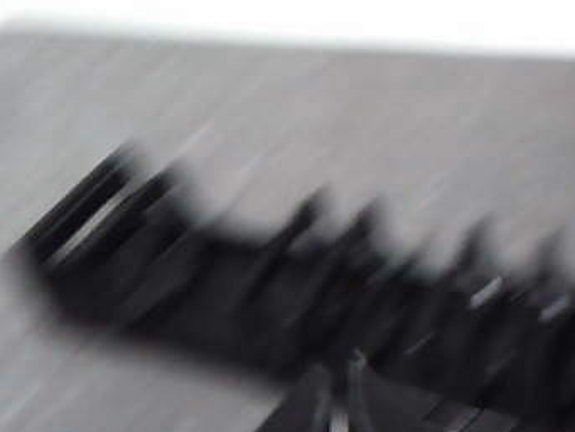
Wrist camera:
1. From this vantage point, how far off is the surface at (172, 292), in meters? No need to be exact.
0.57
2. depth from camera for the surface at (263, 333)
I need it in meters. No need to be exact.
0.49
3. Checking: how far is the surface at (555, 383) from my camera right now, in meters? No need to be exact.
0.43
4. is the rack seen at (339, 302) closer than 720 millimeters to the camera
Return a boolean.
true
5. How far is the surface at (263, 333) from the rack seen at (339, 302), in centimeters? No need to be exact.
5
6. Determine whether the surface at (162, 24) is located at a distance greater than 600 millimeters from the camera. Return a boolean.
true
